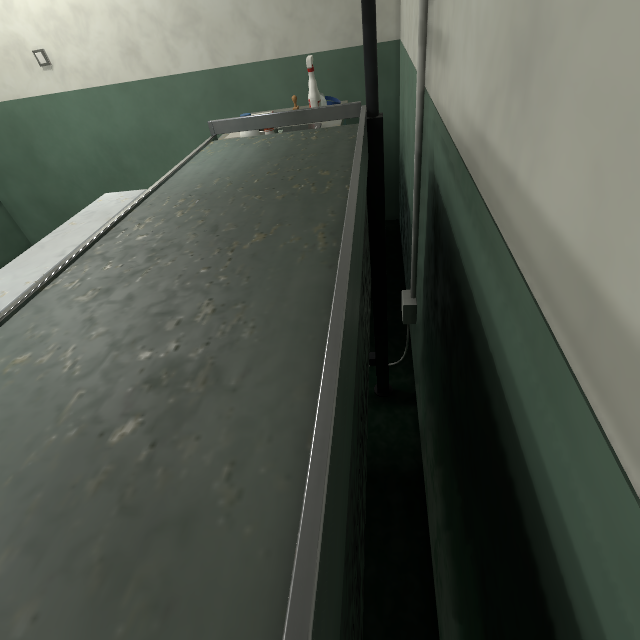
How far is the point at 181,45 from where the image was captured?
2.23 m

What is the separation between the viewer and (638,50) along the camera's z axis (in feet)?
0.57

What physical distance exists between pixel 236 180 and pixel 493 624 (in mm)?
786

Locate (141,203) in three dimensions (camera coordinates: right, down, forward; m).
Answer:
(-0.334, -0.218, 0.688)

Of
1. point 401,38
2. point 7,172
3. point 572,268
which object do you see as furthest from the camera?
point 7,172

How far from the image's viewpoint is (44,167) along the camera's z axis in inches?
112.64

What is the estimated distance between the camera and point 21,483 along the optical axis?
26.9cm

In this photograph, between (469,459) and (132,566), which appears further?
(469,459)

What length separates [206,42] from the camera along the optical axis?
2211 mm

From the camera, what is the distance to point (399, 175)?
258.6cm

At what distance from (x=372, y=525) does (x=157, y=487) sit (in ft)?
3.73

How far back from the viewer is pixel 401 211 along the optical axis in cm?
243.7

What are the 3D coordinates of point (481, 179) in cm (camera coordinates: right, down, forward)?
(19.9, -17.3, 45.4)

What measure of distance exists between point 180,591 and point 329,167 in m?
0.67

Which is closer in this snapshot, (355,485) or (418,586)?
(355,485)

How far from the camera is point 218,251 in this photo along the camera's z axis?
0.50 metres

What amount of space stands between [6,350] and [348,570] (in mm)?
431

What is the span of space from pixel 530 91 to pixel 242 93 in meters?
2.52

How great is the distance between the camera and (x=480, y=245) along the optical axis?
459 mm

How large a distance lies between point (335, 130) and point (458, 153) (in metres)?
0.42

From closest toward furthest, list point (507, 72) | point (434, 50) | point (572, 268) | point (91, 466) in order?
1. point (572, 268)
2. point (91, 466)
3. point (507, 72)
4. point (434, 50)

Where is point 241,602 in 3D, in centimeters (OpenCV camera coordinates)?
(-4.2, 15.0, 19.6)
